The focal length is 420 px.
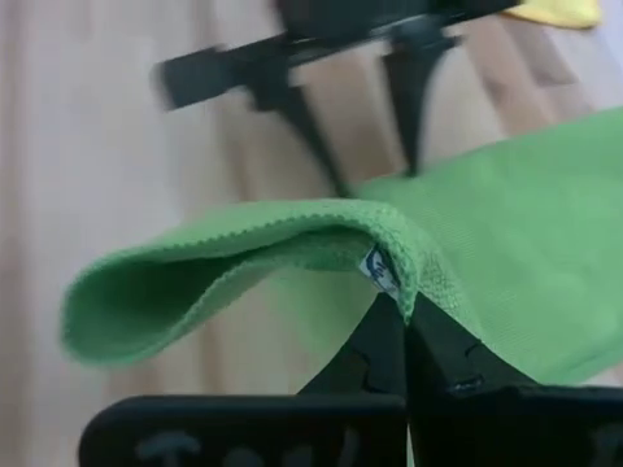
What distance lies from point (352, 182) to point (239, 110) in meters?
0.086

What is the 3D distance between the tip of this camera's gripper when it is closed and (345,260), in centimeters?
1.9

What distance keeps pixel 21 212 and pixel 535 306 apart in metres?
0.289

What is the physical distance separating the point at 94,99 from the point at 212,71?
11.4 centimetres

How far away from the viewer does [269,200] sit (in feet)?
0.818

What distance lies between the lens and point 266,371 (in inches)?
8.39

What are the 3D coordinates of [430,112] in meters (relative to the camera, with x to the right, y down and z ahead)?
(0.082, -0.084, 0.283)

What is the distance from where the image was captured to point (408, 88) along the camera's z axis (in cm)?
22.0

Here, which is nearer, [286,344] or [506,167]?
[286,344]

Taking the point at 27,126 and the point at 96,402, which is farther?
the point at 27,126

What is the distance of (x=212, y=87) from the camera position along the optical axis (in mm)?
197

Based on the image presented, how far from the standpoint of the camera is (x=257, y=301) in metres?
0.227

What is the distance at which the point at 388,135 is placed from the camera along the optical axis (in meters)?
0.274

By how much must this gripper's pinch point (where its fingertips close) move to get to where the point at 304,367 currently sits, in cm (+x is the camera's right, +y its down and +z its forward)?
(-2.5, 4.9, 10.7)

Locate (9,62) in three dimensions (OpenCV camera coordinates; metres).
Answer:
(-0.183, -0.104, 0.274)

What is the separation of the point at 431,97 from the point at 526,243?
0.120 m

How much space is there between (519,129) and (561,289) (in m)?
0.118

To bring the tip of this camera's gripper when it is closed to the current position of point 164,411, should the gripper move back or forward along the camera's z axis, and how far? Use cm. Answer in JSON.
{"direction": "back", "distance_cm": 7.2}

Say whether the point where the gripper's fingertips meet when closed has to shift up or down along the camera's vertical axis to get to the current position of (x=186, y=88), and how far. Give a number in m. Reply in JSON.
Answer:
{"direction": "up", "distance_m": 0.085}

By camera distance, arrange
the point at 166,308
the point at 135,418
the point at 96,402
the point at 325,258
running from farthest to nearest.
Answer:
the point at 96,402 > the point at 166,308 > the point at 325,258 > the point at 135,418

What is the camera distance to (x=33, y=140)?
0.834ft

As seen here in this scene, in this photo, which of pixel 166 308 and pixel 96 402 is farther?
pixel 96 402

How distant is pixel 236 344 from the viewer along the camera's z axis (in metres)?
0.218

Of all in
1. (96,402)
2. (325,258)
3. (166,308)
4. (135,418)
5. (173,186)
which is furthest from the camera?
(173,186)

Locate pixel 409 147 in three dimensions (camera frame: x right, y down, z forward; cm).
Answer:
(5.7, -5.0, 23.8)

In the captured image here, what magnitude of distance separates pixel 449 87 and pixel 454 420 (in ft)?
0.920

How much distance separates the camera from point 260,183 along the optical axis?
0.254 metres
